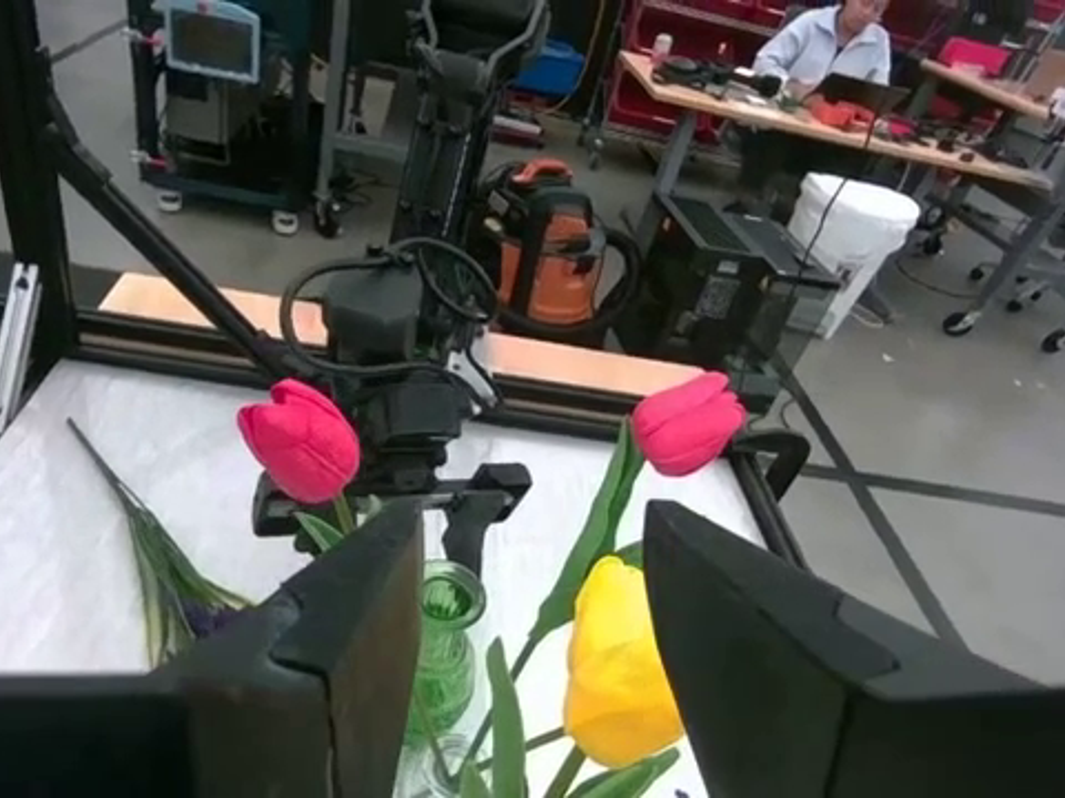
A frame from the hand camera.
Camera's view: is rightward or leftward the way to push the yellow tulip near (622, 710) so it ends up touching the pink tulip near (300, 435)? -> leftward
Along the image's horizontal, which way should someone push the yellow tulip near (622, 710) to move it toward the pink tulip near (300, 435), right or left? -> left
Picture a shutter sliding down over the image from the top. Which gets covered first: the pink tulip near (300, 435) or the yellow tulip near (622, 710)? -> the pink tulip
